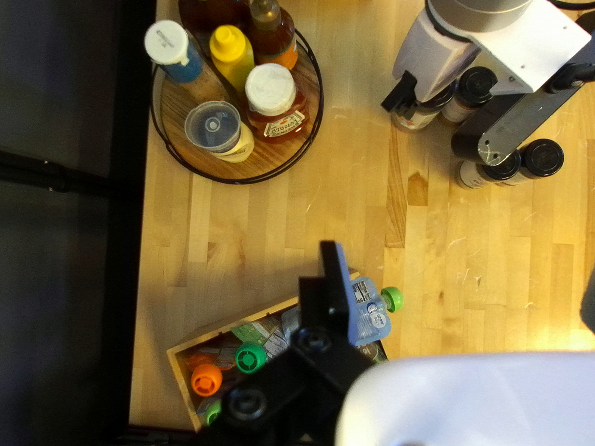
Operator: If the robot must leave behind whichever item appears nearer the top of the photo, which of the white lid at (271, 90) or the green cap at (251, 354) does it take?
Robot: the green cap
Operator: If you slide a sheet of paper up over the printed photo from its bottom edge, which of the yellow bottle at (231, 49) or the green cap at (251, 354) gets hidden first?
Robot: the green cap
